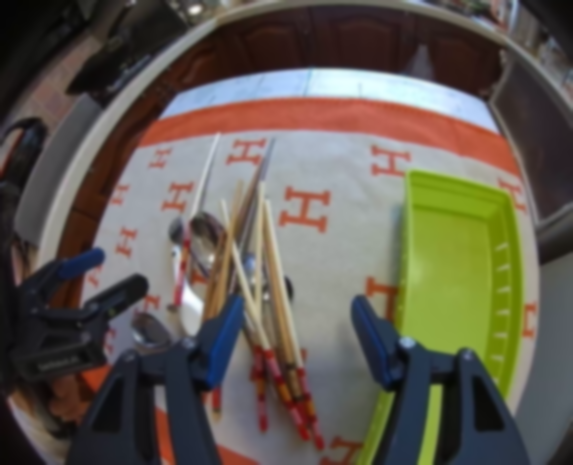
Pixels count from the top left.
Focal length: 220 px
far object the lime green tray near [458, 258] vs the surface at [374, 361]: the lime green tray near [458, 258]
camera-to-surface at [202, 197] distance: 10 in
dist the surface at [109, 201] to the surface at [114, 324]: 9 in
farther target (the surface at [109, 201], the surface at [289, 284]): the surface at [109, 201]
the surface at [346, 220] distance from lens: 8 in
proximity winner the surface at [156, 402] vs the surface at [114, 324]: the surface at [156, 402]
